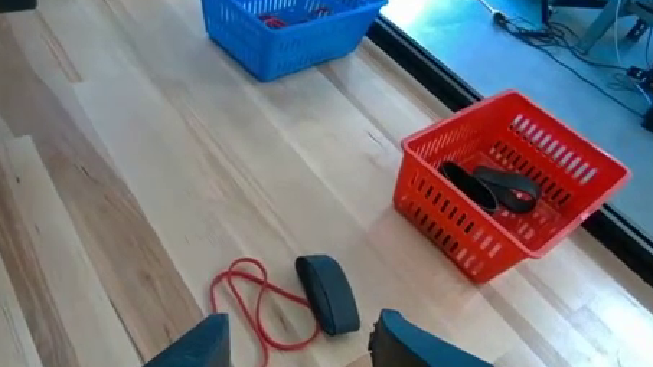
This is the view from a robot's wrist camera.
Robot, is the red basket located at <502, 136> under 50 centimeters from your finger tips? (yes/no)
yes
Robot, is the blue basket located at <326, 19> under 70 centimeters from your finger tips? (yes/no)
yes
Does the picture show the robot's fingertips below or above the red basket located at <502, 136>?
below
